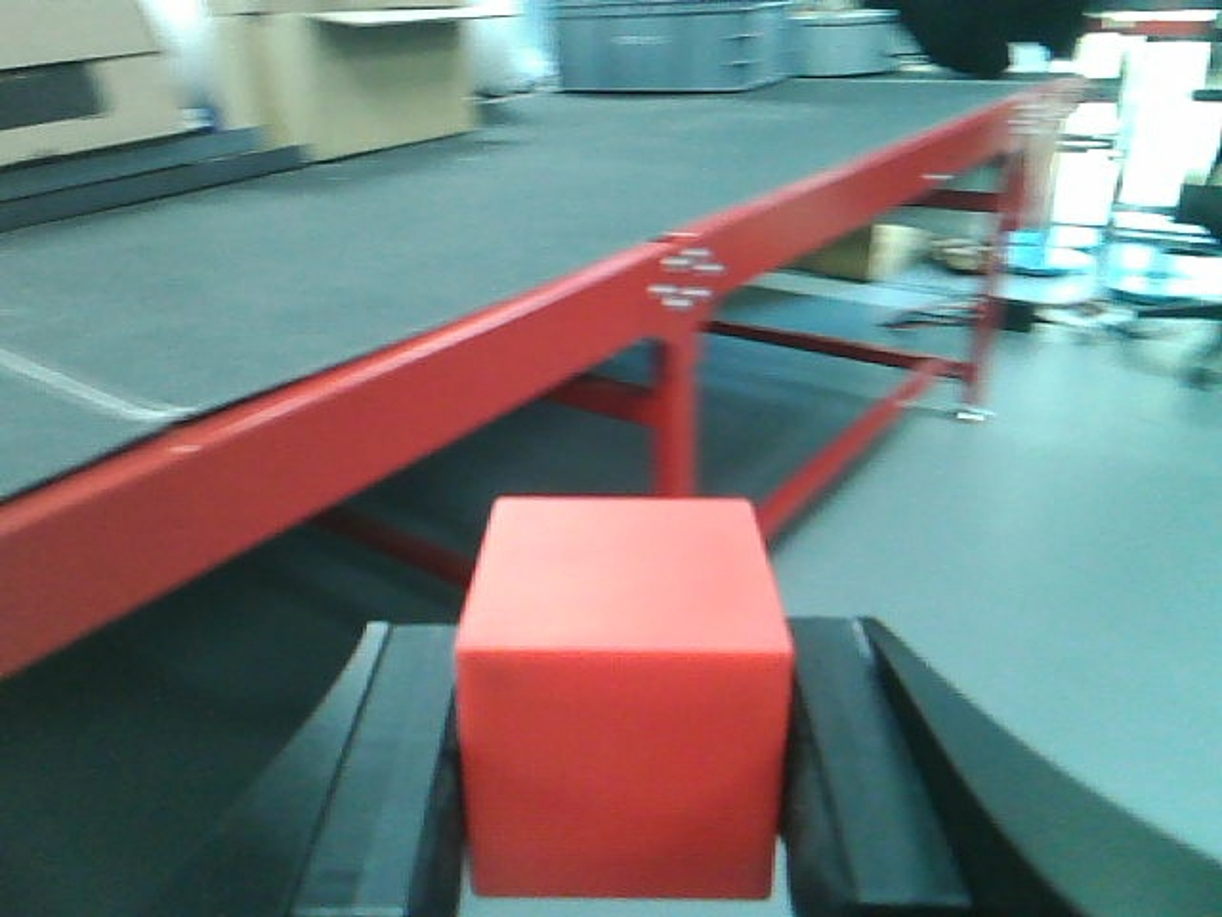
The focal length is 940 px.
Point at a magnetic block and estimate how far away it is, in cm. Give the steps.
Pixel: (625, 709)
Opposite edges: (457, 698), (791, 698)
Apparent size = 791 − 457 = 334 px
Physical size ≈ 3.5 cm
Depth = focal length × physical size / apparent size = 940 × 3.5 / 334 = 9.9 cm
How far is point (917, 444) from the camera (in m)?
2.86
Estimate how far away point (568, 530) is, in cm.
11.4
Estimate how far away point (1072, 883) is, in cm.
6.8
